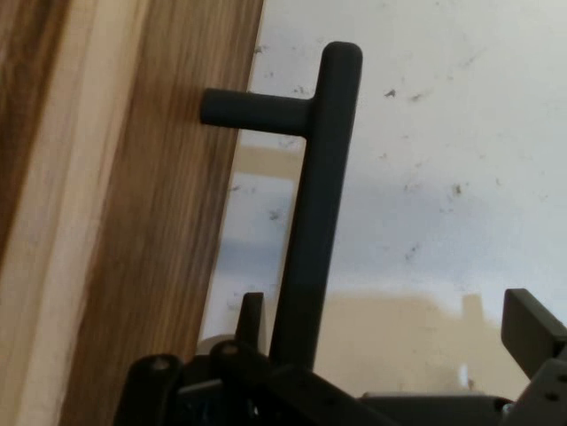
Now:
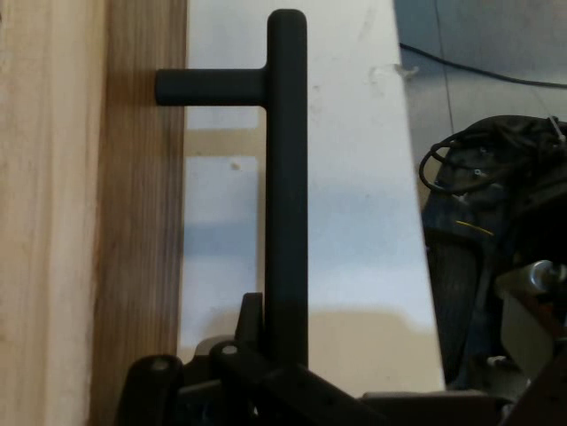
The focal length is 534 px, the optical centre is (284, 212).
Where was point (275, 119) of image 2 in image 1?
moved
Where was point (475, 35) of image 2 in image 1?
out of view
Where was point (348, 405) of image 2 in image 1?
on the gripper
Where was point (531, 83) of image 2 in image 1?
out of view
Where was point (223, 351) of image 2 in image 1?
on the gripper
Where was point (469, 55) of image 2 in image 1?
out of view
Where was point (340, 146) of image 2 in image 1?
out of view
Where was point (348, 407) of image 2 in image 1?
on the gripper
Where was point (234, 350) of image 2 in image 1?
on the gripper
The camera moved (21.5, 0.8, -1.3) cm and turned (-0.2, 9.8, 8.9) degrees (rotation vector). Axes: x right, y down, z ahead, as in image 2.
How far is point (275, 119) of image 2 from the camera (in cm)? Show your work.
In image 1: it moved, so can't triangulate
Depth ≈ 16.7 cm
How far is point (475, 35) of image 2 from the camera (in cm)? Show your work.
In image 1: out of view, so can't triangulate
Depth ≈ 97.0 cm
